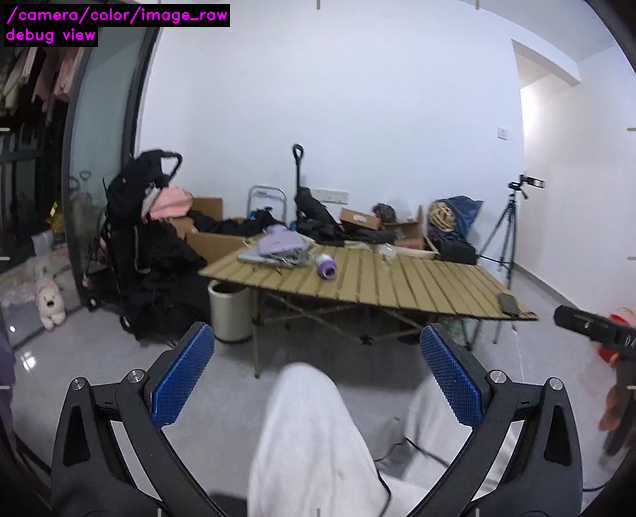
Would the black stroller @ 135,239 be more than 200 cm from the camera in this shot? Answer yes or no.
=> No
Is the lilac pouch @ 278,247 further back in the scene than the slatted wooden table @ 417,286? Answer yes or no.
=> Yes
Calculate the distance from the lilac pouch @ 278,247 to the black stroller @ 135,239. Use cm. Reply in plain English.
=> Taking depth into account, the lilac pouch @ 278,247 and the black stroller @ 135,239 are 72.3 cm apart.
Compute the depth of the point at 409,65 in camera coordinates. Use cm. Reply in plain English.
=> Along the camera's viewing axis, the point at 409,65 is 128.2 cm out.
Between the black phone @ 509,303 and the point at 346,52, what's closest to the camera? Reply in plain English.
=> Of the two, the black phone @ 509,303 and the point at 346,52, the one nearest the camera is the black phone @ 509,303.
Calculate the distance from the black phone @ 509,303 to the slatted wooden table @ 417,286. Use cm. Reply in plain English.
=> The segment joining the black phone @ 509,303 and the slatted wooden table @ 417,286 has a length of 34.6 cm.
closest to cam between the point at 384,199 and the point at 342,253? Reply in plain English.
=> Of the point at 384,199 and the point at 342,253, nearest the camera position is the point at 342,253.
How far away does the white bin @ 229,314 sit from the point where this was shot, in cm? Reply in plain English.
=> Relative to the camera, the white bin @ 229,314 sits at a depth of 104.1 cm.
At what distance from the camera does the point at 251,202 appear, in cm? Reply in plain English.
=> The point at 251,202 lies at roughly 174.3 cm from the camera.
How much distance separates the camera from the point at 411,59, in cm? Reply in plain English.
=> From the lens, the point at 411,59 is about 126.6 cm away.
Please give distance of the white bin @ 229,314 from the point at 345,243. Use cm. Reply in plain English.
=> The 3D distance between the white bin @ 229,314 and the point at 345,243 comes to 65.0 cm.
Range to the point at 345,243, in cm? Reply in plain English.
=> The point at 345,243 is at a depth of 119.4 cm.
